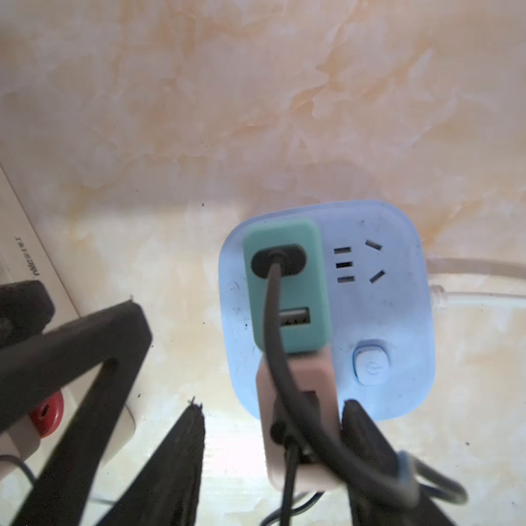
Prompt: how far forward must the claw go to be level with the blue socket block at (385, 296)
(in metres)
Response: Approximately 0.051 m.

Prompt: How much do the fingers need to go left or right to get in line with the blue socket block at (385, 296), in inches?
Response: 2.0 in right to line up with the blue socket block at (385, 296).

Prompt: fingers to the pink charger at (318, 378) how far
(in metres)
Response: Something like 0.020 m.

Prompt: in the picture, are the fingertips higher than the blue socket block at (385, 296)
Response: No.

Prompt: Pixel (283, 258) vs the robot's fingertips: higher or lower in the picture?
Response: Pixel (283, 258) is higher in the picture.

